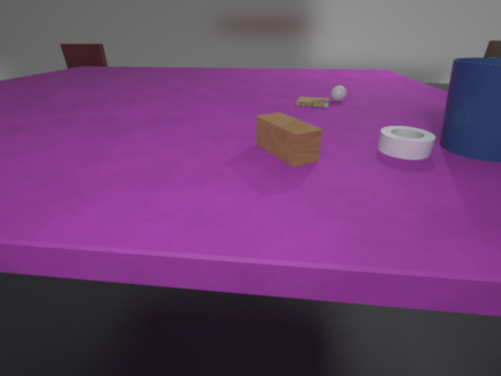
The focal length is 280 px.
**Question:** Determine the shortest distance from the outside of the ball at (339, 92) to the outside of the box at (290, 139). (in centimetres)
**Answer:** 23

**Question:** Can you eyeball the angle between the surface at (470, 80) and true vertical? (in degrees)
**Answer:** 8

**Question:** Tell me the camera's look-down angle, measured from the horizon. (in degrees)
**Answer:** 29

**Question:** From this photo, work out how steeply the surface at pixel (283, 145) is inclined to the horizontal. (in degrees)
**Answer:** 90

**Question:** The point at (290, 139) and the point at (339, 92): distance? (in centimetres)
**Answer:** 29

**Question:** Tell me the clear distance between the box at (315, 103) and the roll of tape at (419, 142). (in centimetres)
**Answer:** 17

